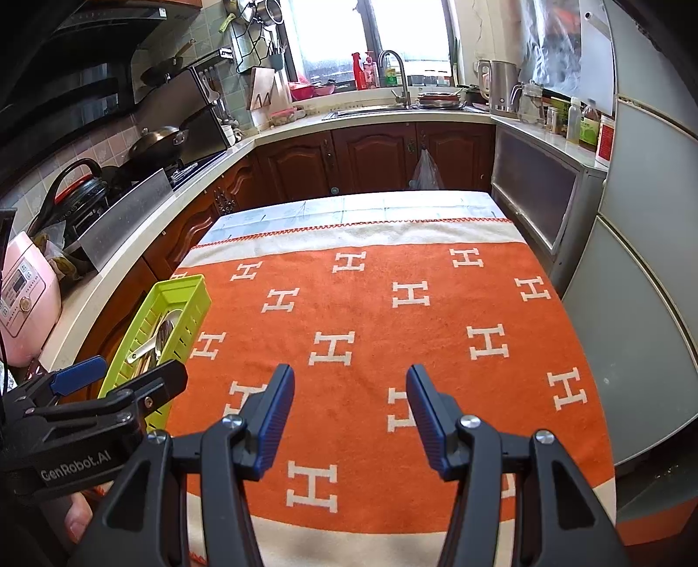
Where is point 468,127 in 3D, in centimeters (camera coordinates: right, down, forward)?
(52.0, -76.1, 90.9)

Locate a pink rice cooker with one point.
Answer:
[26,297]

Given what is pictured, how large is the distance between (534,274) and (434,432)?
1.151 feet

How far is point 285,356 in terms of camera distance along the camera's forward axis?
0.966 feet

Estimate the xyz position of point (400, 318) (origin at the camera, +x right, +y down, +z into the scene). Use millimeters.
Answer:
(59, 21, 309)

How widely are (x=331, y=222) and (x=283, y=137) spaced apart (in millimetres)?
802

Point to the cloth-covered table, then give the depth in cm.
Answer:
[349, 205], 53.5 cm

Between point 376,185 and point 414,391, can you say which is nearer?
point 414,391

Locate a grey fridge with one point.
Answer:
(646, 262)

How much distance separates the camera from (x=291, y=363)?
0.286 meters

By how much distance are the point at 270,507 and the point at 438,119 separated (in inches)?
50.66

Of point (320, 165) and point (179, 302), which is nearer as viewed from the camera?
point (179, 302)

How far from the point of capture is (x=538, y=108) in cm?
67.6

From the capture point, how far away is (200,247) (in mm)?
518

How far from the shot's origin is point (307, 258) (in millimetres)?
417

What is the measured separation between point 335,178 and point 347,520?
4.020 feet

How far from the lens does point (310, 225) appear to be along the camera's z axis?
19.57 inches

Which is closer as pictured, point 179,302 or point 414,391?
point 414,391

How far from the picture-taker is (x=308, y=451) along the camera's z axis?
8.44 inches

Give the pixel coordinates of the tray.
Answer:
(192, 290)

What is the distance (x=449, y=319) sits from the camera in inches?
11.62
